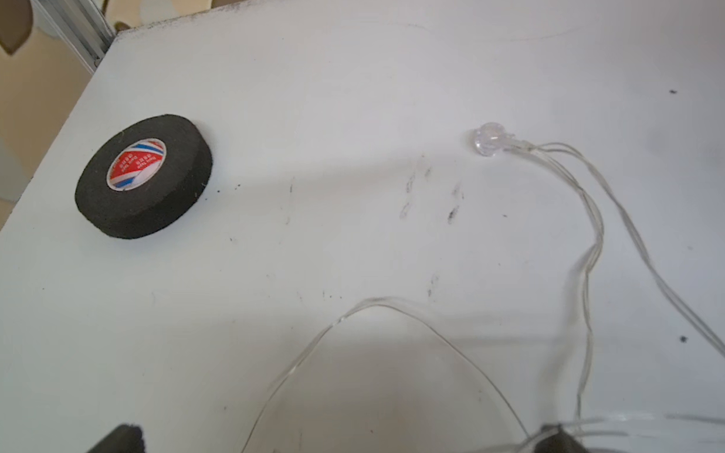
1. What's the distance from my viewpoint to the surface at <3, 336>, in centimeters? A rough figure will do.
Approx. 22 cm
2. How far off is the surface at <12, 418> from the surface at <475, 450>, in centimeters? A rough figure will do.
Approx. 23 cm
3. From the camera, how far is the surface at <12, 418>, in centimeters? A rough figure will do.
Approx. 19 cm
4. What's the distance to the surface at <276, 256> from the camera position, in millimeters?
Approx. 214 mm
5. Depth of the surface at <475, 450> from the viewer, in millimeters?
Approx. 149 mm
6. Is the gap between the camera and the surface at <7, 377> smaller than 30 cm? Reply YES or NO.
YES
